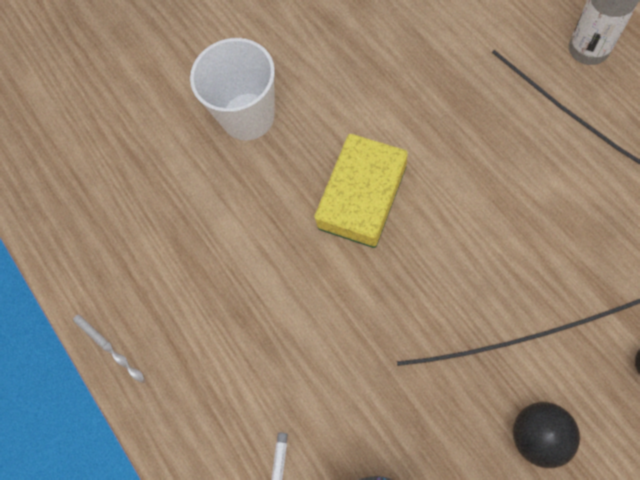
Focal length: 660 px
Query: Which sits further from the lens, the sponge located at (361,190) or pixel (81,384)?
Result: Pixel (81,384) is further.
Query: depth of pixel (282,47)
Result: The depth is 30.4 inches.
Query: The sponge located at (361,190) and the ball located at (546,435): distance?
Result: Just about 11.2 inches.
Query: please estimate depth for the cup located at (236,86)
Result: It's 29.0 inches away.
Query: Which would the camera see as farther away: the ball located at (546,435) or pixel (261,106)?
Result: Pixel (261,106) is farther.
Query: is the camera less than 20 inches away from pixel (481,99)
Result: no
